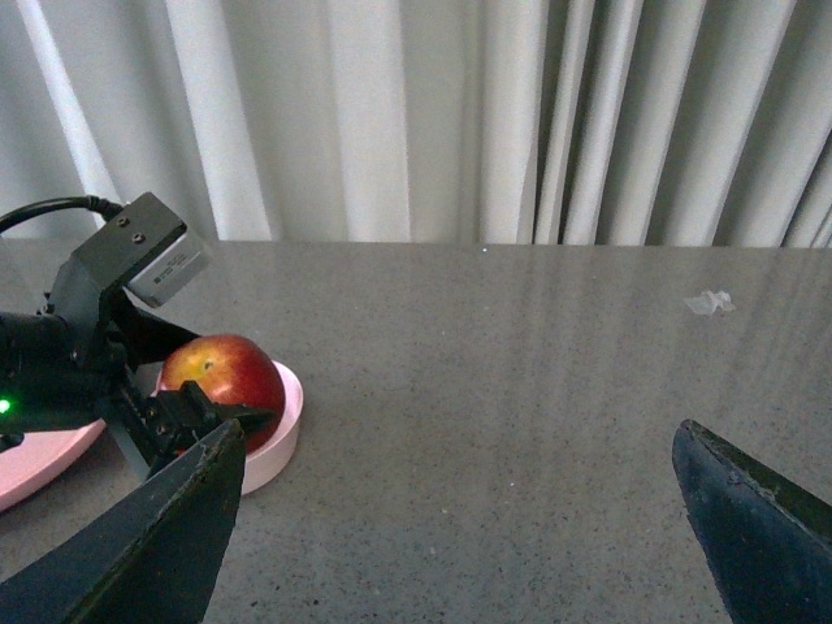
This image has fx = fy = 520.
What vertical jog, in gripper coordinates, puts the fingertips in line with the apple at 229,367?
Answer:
Down 11.0 centimetres.
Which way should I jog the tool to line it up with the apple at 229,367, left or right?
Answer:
Left.
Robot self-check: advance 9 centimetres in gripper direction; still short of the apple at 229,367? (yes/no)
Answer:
Yes.
